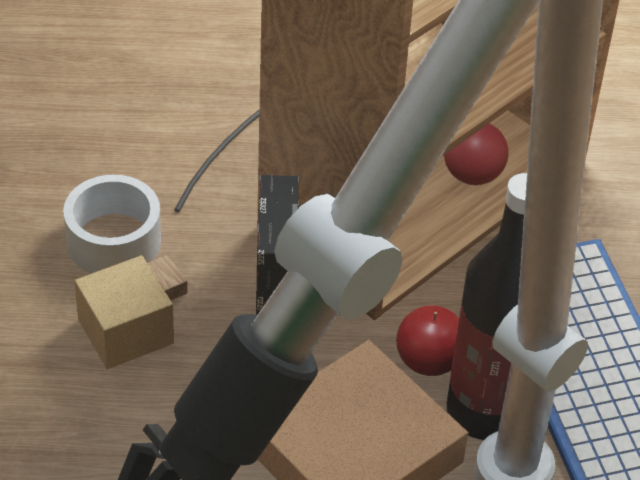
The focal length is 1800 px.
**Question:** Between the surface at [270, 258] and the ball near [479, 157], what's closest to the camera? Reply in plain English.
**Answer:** The surface at [270, 258] is in front.

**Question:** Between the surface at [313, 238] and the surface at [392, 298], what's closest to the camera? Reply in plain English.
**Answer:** The surface at [313, 238] is in front.

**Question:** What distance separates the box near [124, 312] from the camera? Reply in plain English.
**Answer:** Close to 1.7 m.

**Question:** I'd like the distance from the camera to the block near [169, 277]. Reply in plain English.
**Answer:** It's 1.8 m away.

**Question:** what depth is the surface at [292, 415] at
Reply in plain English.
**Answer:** 1.6 m from the camera.

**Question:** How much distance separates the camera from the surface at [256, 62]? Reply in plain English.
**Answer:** 2.0 m or so.

